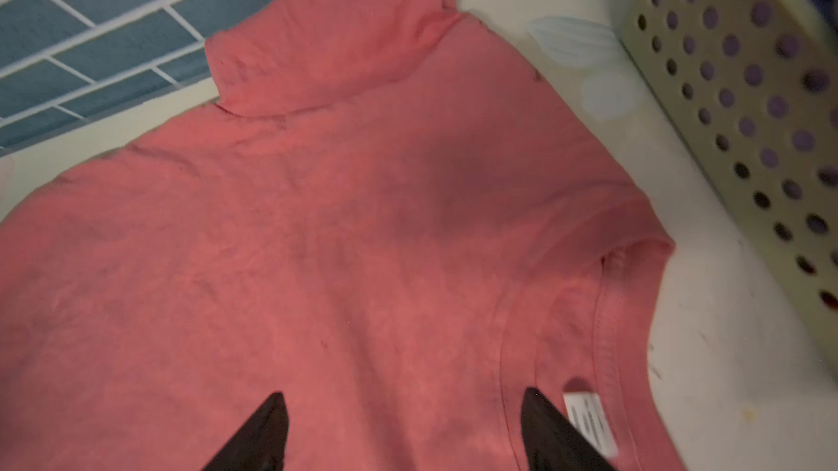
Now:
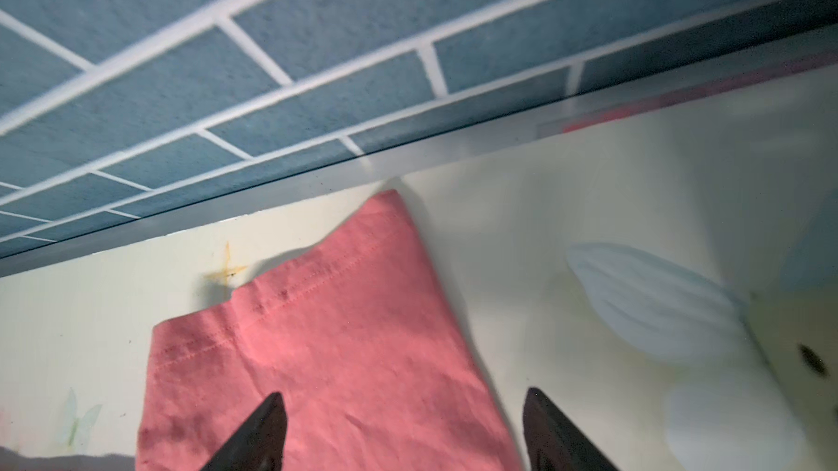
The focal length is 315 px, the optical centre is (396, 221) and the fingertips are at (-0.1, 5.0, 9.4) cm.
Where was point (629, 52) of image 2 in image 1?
out of view
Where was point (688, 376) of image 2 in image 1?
[591, 74]
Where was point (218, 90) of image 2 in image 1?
out of view
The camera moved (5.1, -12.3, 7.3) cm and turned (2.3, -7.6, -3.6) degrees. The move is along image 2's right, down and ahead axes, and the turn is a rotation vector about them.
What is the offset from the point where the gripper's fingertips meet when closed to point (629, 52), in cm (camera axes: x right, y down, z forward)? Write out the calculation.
In image 1: out of view, so can't triangulate
Depth ≈ 13.5 cm
Right of the camera ≈ 10.0 cm
Down from the camera ≈ -6.8 cm
From the fingertips = (right, down, depth) − fingertips = (10.0, -6.8, 13.5) − (-0.1, 5.0, 9.4) = (10.1, -11.8, 4.1) cm
Between the fingers? no
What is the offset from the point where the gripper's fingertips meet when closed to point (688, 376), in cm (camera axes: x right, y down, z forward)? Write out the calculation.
In image 1: (591, 74)
Lens distortion: small, but non-square pixels can throw off triangulation
Depth ≈ 11.1 cm
Right of the camera ≈ 10.3 cm
Down from the camera ≈ 5.1 cm
From the fingertips = (right, down, depth) − fingertips = (10.3, 5.1, 11.1) − (-0.1, 5.0, 9.4) = (10.4, 0.1, 1.7) cm
Between the fingers? no
